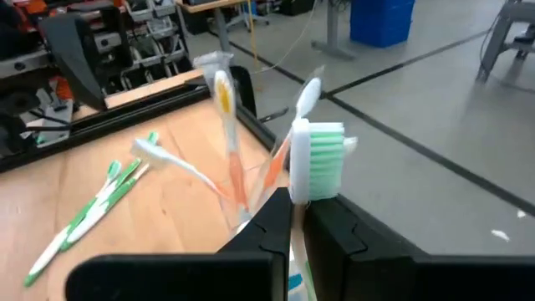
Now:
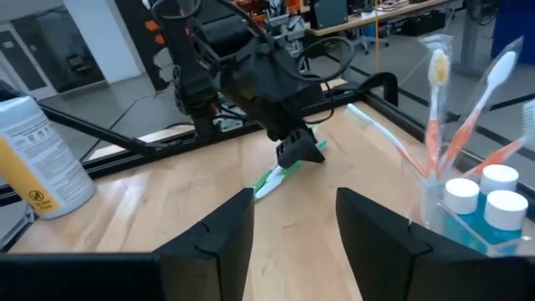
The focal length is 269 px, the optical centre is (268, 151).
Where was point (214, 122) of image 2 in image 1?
[23, 136]
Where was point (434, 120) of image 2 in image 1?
[231, 151]
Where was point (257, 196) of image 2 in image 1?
[69, 240]
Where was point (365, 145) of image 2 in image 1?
[209, 154]
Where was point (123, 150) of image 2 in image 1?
out of view
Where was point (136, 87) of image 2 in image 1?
out of view
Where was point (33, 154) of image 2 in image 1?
out of view
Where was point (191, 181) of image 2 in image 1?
out of view
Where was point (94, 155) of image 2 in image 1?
out of view
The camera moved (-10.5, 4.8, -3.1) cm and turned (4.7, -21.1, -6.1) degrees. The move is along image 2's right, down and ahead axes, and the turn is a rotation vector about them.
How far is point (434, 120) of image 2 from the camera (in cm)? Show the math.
Same point in image 1: (231, 151)
Lens distortion: small
Corrected for the turn = (231, 151) rotated by (-4.7, 21.1, 6.1) degrees = (330, 175)
Parallax in x = 330 − 434 = -104 px
Pixels from centre = 330 − 268 = 62 px
Depth = (focal length × move right − pixels from centre × move ahead) / parallax = (269 × (-10.5) − 62 × (-3.1)) / (-104) = (-2824.5 − (-192.2)) / (-104) = -2632.3 / (-104) = 25.3 cm
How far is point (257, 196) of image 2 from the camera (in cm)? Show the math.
Same point in image 1: (69, 240)
Lens distortion: small
Corrected for the turn = (69, 240) rotated by (-4.7, 21.1, 6.1) degrees = (183, 234)
Parallax in x = 183 − 257 = -74 px
Pixels from centre = 183 − 268 = -85 px
Depth = (focal length × move right − pixels from centre × move ahead) / parallax = (269 × (-10.5) − (-85) × (-3.1)) / (-74) = (-2824.5 − 263.5) / (-74) = -3088 / (-74) = 41.7 cm
